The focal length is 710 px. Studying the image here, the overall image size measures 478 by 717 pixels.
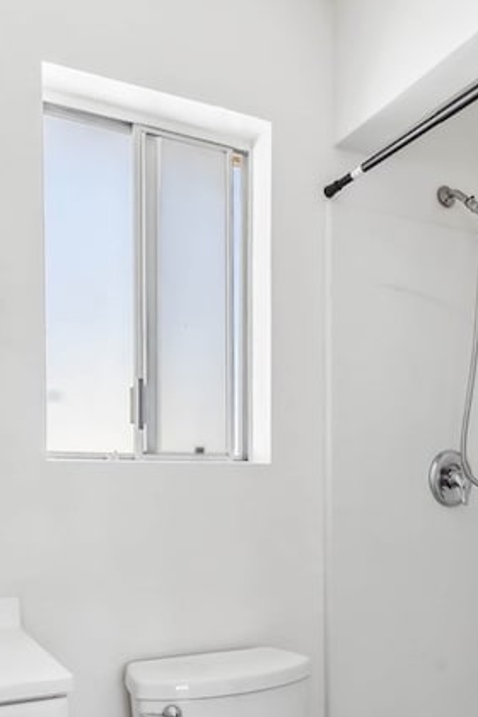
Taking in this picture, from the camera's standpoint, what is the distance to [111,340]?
5.96 feet

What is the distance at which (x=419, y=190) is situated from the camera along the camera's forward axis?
7.09 feet

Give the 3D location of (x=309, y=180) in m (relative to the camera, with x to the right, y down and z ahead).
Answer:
(0.18, -0.44, 2.02)

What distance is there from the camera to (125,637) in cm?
154

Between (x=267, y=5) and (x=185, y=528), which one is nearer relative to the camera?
(x=185, y=528)

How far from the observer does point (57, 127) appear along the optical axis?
187 cm

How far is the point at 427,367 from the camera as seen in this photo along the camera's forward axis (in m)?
2.09

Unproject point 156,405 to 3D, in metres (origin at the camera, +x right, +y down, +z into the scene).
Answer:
(-0.22, 0.13, 1.84)

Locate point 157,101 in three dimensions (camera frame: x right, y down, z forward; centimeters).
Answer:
(-20, -60, 187)

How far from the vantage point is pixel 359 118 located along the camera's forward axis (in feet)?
6.47

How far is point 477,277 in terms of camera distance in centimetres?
221

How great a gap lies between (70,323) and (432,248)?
41.3 inches

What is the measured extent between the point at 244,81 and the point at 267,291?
520 millimetres

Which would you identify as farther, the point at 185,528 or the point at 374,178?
the point at 374,178

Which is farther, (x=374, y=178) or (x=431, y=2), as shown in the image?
(x=374, y=178)

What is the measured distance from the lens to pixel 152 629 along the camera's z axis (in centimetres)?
157

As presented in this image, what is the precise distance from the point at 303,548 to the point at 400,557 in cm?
31

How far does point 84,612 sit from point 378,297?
1147 millimetres

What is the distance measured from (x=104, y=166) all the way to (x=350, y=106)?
0.65 metres

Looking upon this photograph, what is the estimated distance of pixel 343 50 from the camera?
2070 mm

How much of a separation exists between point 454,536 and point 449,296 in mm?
699
